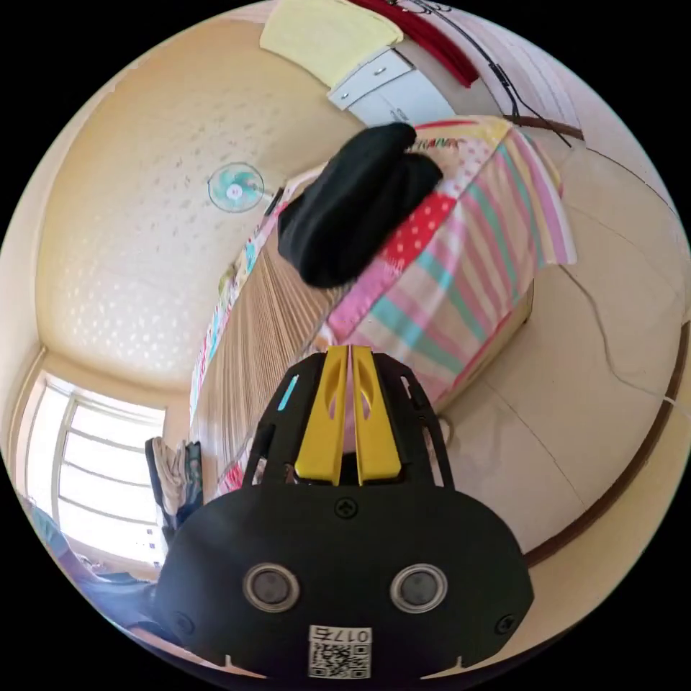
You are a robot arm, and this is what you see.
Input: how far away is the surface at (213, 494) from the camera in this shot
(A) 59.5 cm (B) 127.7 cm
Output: (A)
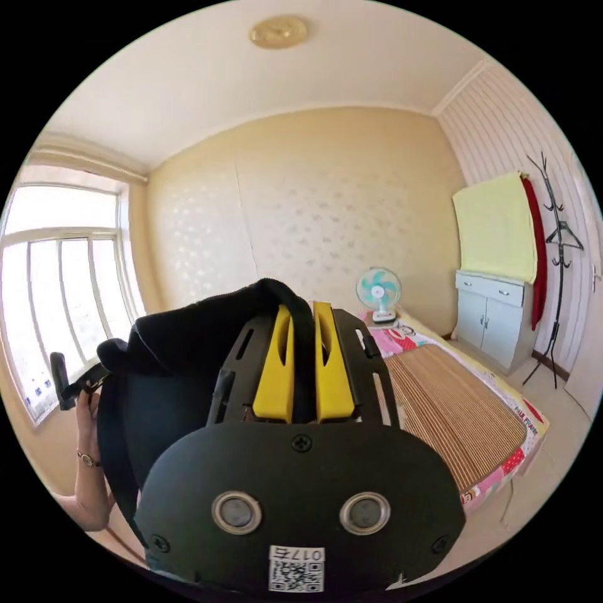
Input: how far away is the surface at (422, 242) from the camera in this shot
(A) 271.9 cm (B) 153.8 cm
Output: (B)
